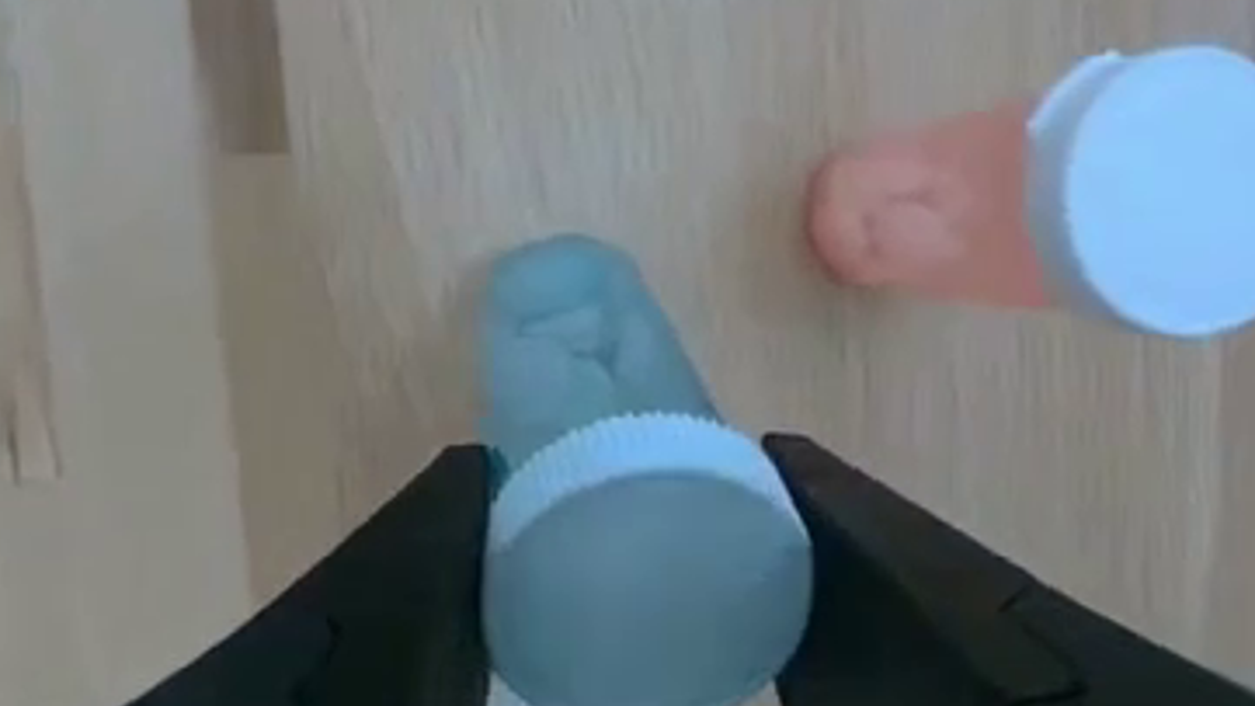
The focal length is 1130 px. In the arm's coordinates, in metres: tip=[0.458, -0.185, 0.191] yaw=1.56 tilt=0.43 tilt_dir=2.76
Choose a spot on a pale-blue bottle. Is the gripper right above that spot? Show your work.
Pale-blue bottle: at (592, 485)
Spot straight below the gripper: (618, 491)
Offset right in the picture ≈ -0.008 m
Offset up in the picture ≈ 0.004 m
Picture right, in the arm's axes = (cos(yaw), sin(yaw)) = (cos(1.56), sin(1.56)) = (0.011, 1.000)
Picture up, in the arm's axes = (-sin(yaw), cos(yaw)) = (-1.000, 0.011)
Move = offset right * picture right + offset up * picture up = -0.008 * (0.011, 1.000) + 0.004 * (-1.000, 0.011) = (-0.004, -0.008) m
New position = tip + move = (0.458, -0.185) + (-0.004, -0.008) = (0.454, -0.193) m
Distance to move = sqrt((-0.004)^2 + (-0.008)^2) = 0.009 m
Lined up (within 0.02 m)? 0.009 < 0.02, so yes
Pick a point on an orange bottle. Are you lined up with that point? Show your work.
Orange bottle: at (1065, 206)
Spot straight below the gripper: (618, 491)
Offset right in the picture ≈ 0.037 m
Offset up in the picture ≈ 0.026 m
Picture right, in the arm's axes = (cos(yaw), sin(yaw)) = (cos(1.56), sin(1.56)) = (0.011, 1.000)
Picture up, in the arm's axes = (-sin(yaw), cos(yaw)) = (-1.000, 0.011)
Move = offset right * picture right + offset up * picture up = 0.037 * (0.011, 1.000) + 0.026 * (-1.000, 0.011) = (-0.026, 0.037) m
New position = tip + move = (0.458, -0.185) + (-0.026, 0.037) = (0.432, -0.148) m
Distance to move = sqrt((-0.026)^2 + 0.037^2) = 0.045 m
Lined up (within 0.02 m)? 0.045 >= 0.02, so no
